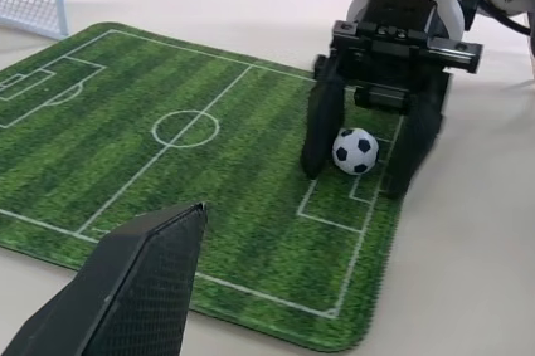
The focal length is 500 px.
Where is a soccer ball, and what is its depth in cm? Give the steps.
Position in the image: (356, 152)
Edges: (332, 148), (377, 155)
Apparent span = √((377 − 332)² + (155 − 148)²) = 46 px
Physical span ≈ 2.2 cm
Distance = focal length × physical span / apparent span = 500 × 2.2 / 46 = 23.9 cm
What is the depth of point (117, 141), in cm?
24.8
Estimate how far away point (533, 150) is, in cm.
29.5
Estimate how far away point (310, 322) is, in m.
0.177
